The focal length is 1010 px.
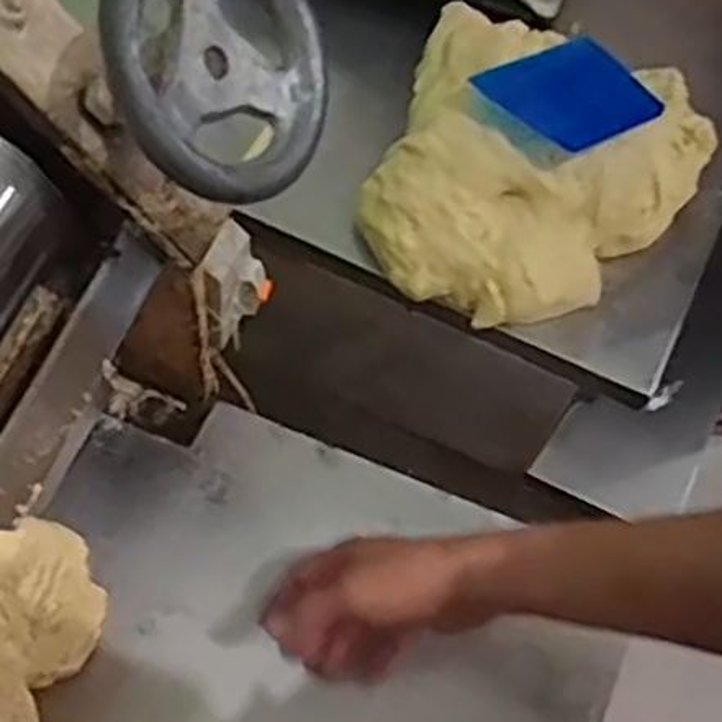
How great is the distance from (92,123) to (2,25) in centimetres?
6.0

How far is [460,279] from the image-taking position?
757mm

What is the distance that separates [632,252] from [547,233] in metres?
0.085

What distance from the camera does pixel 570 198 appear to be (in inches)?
29.74

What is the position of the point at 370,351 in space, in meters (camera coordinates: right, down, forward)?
(0.009, -0.009, 0.966)

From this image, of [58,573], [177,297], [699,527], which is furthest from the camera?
[58,573]

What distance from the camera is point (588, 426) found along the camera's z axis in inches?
41.43

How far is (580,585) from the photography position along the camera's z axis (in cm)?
57.9

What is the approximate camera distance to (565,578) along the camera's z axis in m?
0.581

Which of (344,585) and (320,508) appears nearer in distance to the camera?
(344,585)

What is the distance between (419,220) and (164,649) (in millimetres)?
367

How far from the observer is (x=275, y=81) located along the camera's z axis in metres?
0.487

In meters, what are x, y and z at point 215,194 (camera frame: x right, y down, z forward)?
(-0.064, -0.073, 0.448)

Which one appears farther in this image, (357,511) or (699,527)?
(357,511)

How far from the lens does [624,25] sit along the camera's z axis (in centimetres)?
94.9

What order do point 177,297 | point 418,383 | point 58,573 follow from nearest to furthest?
point 177,297 < point 58,573 < point 418,383

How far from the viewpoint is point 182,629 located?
2.414 feet

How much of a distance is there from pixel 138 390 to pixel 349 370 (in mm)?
247

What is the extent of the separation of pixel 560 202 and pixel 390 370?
279mm

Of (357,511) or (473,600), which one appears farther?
(357,511)

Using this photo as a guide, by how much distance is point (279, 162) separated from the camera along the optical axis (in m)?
0.469

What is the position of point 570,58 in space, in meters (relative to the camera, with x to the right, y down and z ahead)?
(0.157, -0.226, 0.775)

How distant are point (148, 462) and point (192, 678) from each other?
0.558 feet
